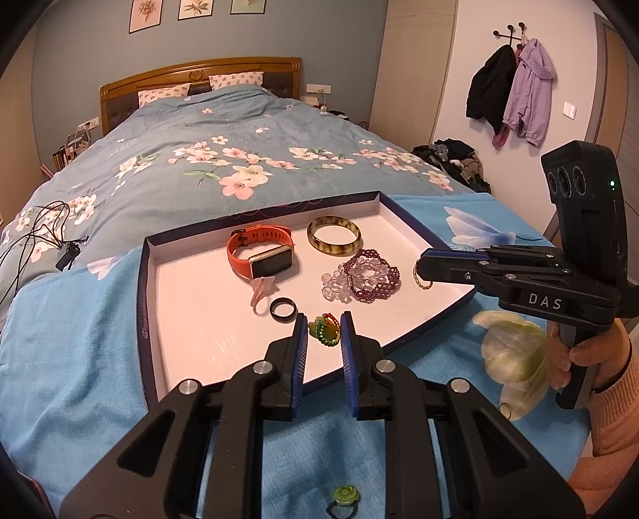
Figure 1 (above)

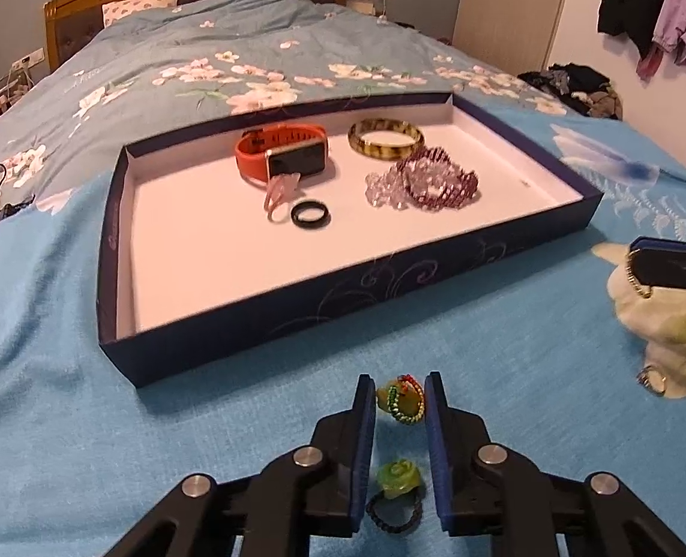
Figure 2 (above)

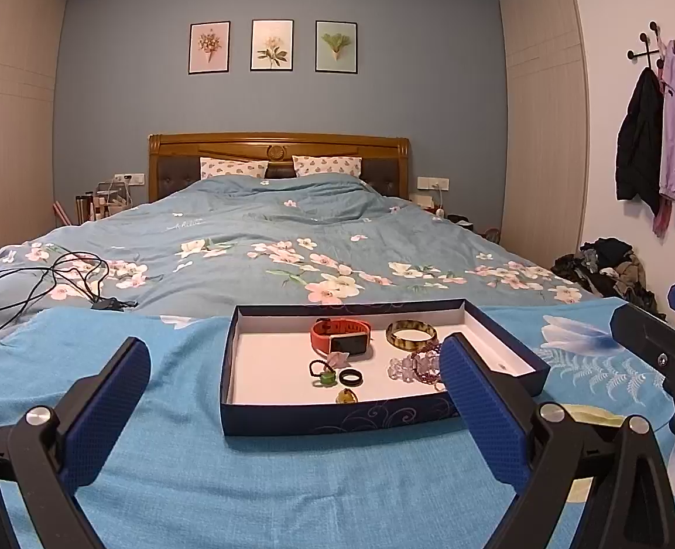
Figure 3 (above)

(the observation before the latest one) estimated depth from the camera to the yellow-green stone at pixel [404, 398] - 122 mm
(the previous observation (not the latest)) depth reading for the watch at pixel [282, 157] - 223 mm
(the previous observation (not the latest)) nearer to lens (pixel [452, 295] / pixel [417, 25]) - pixel [452, 295]
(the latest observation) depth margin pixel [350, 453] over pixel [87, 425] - 180 mm
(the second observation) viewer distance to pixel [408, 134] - 295 mm
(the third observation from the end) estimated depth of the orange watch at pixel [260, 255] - 208 mm
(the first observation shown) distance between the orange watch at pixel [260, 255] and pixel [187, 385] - 149 mm
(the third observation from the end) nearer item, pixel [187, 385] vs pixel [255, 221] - pixel [187, 385]
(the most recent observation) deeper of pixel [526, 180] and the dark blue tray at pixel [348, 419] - pixel [526, 180]
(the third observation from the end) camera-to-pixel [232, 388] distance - 67 mm
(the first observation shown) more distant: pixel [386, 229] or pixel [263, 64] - pixel [263, 64]
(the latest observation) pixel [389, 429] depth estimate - 271 mm
